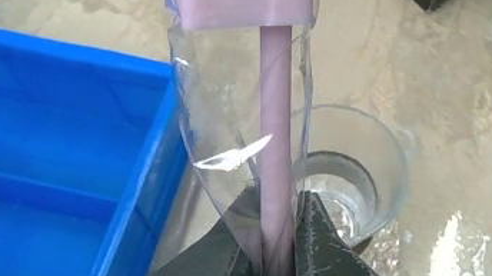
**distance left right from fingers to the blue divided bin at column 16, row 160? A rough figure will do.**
21 centimetres to the left, roughly.

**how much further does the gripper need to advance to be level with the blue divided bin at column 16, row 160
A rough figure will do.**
17 centimetres.

